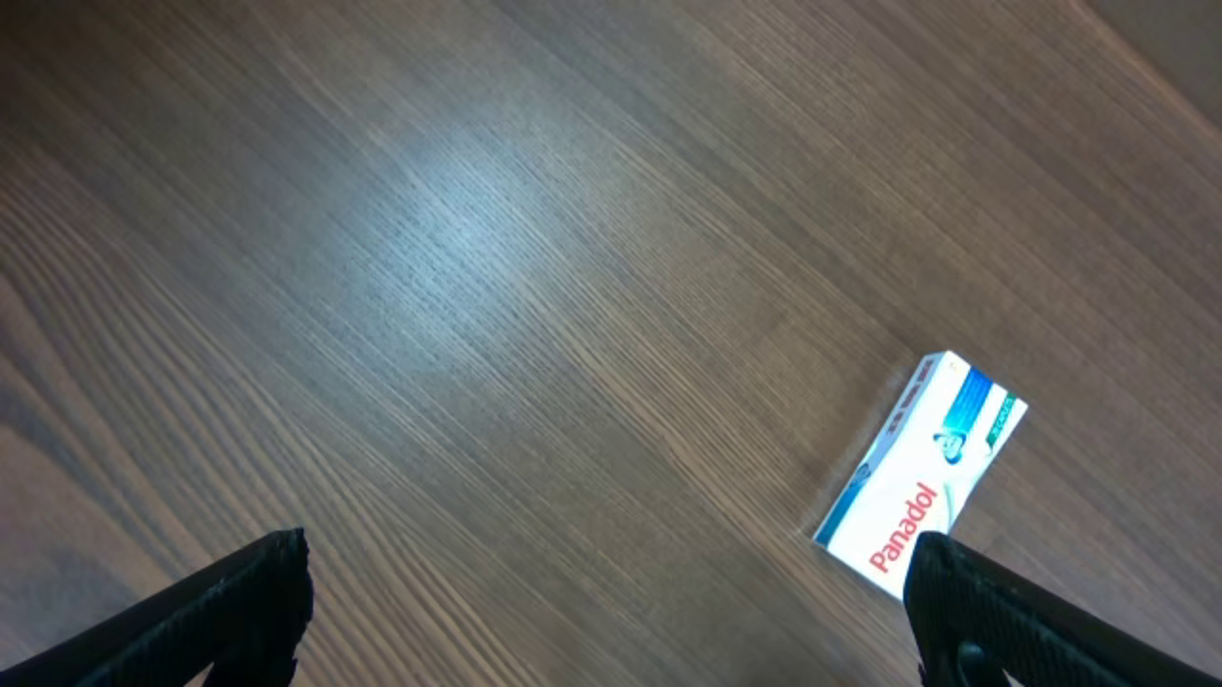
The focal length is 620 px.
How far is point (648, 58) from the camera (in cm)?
35.5
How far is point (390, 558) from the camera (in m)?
0.305
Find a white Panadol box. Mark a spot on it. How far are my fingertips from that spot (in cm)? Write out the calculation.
Where the fingertips would meet: at (605, 563), depth: about 9.5 cm
White Panadol box: at (951, 420), depth: about 30.9 cm
Ahead = object depth - fingertip depth = 30.9 - 9.5 = 21.4 cm
Right of the fingertips: about 17.2 cm
Down from the fingertips: about 0.5 cm
Straight-line distance = sqrt(ahead^2 + right^2 + down^2) = sqrt(21.4^2 + 17.2^2 + 0.5^2) = 27.5 cm
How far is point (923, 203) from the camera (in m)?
0.356
